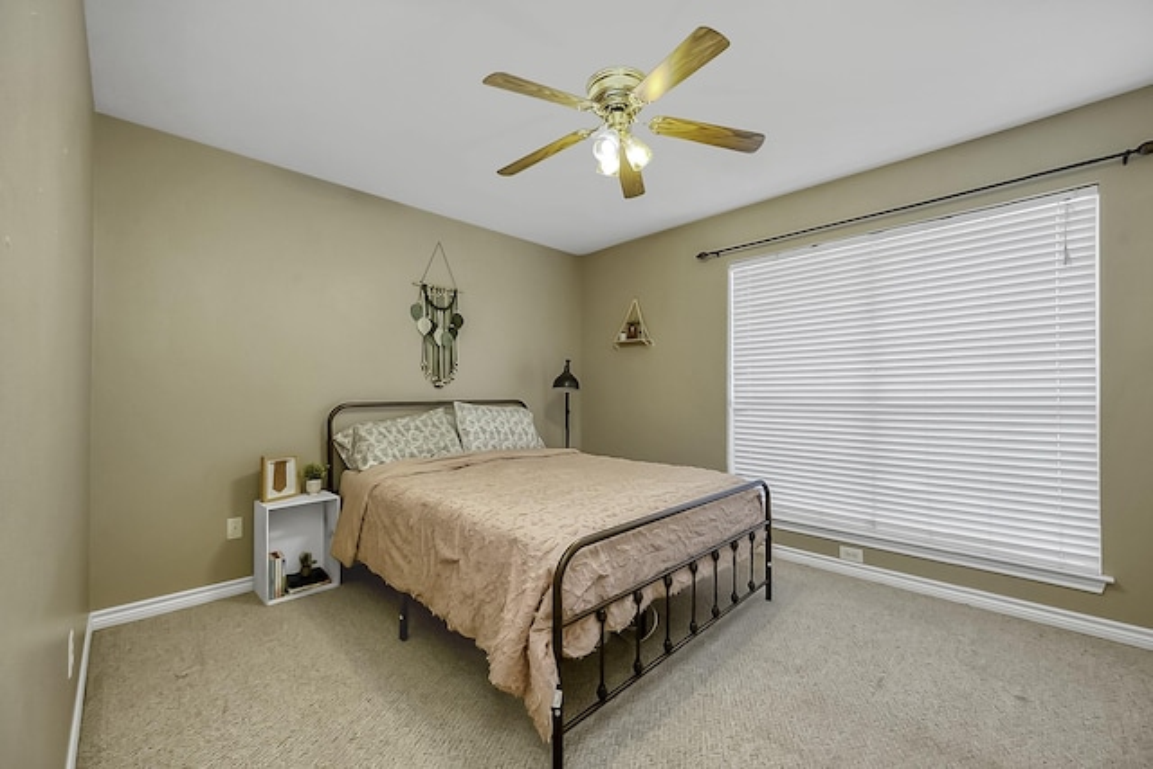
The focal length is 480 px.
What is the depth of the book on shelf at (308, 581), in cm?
288.1
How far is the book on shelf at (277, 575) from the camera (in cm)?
269.9
